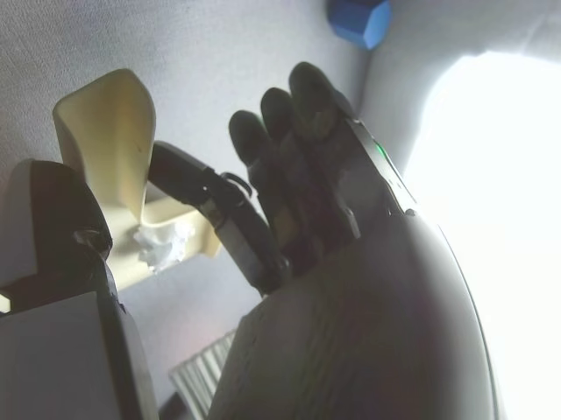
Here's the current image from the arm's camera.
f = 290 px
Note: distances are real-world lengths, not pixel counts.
Operator: Checking: how far is the spot at pixel (415,164) from the spot at pixel (370,79)?
Robot: 0.107 meters
Operator: Give the depth of the spot at pixel (420,152) relative to the camera.
Robot: 0.322 meters
Operator: What's the depth of the spot at pixel (415,164) in this frame?
Robot: 0.335 meters
Operator: I'm trying to tell which is farther from the camera, the spot at pixel (370,79) or the spot at pixel (223,111).
Robot: The spot at pixel (370,79)
Operator: Tell me the distance from the viewpoint to the spot at pixel (422,111).
Robot: 0.291 meters
Operator: Tell me the distance between the camera and the spot at pixel (231,69).
Robot: 0.192 meters
Operator: Where along the depth axis is the spot at pixel (465,37), counting from the camera?
Robot: 0.223 meters
